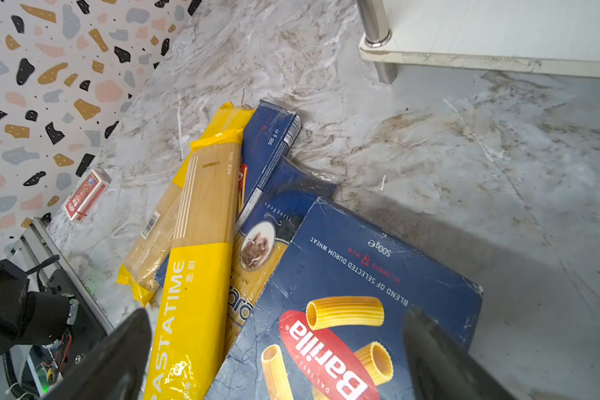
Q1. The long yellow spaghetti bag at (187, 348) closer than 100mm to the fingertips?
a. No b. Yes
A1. a

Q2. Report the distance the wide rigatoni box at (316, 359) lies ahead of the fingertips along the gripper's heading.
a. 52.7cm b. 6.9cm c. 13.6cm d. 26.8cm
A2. b

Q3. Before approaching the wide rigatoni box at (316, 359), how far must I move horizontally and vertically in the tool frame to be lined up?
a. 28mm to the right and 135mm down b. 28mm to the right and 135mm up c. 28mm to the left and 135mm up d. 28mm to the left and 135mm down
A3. a

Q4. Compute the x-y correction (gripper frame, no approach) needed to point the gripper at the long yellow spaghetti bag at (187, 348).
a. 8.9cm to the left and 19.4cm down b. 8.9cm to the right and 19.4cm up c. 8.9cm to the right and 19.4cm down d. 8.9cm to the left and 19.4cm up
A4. a

